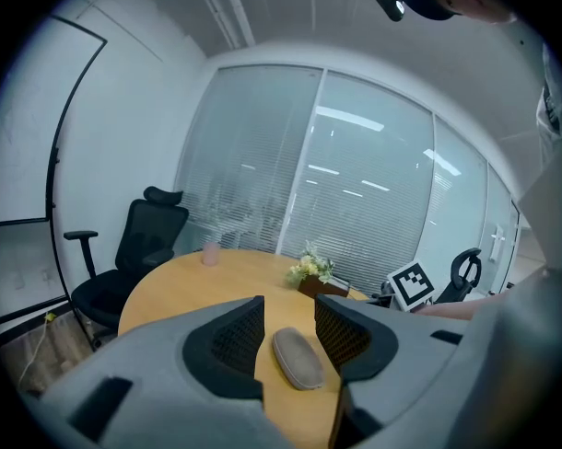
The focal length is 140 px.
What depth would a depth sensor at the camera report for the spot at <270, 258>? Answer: 867 mm
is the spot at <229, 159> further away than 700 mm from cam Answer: yes
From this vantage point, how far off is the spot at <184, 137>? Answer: 1008 mm
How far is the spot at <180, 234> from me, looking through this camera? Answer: 1096 mm
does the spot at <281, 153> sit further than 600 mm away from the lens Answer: yes
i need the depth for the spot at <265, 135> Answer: 930 mm
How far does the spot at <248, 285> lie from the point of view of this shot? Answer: 517 mm
